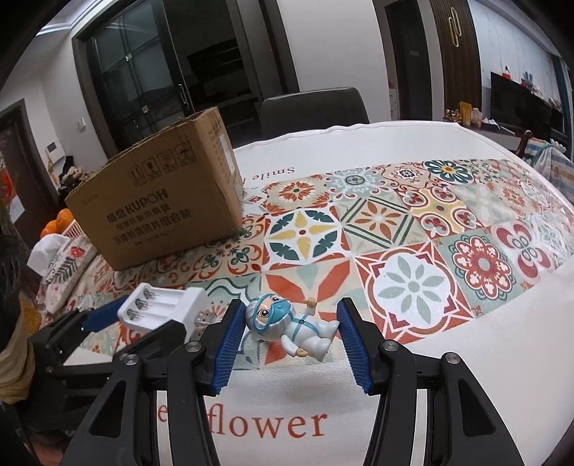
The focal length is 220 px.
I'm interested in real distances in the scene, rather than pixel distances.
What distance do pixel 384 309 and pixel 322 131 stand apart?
508 mm

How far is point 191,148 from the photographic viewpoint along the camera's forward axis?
0.602ft

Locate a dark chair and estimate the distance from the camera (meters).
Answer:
(312, 108), 0.650 meters

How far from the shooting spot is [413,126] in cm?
47.9

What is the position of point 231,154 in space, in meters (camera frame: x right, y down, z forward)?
(-0.087, -0.137, 0.299)

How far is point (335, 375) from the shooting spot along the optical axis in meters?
0.13

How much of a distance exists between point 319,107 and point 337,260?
661 mm

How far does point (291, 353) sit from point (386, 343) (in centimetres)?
4.7

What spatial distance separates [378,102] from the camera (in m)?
1.13

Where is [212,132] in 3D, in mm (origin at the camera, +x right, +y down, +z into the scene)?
(-87, -128, 212)

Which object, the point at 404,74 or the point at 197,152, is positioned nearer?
the point at 197,152

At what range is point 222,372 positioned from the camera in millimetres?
72

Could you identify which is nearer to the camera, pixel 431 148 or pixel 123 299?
pixel 123 299

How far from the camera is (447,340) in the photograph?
4.93 inches

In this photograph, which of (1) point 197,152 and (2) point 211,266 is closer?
(1) point 197,152

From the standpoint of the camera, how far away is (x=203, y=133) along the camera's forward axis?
7.24 inches

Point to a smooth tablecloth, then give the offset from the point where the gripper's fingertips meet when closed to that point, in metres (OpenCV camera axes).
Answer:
(413, 287), offset (0.104, -0.002, 0.037)

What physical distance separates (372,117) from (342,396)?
1.53 meters

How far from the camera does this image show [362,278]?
187 millimetres
